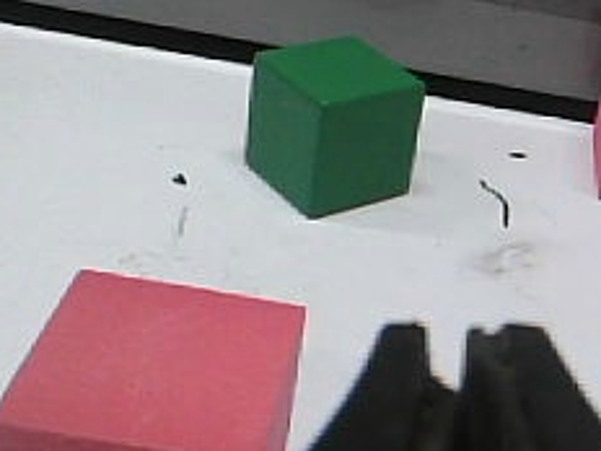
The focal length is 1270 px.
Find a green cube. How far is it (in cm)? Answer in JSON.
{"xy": [332, 104], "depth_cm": 45.5}
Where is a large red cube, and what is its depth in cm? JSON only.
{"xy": [143, 416], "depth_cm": 27.8}
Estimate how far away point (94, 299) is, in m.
0.309
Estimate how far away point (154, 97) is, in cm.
53.5
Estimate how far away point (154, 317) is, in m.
0.308
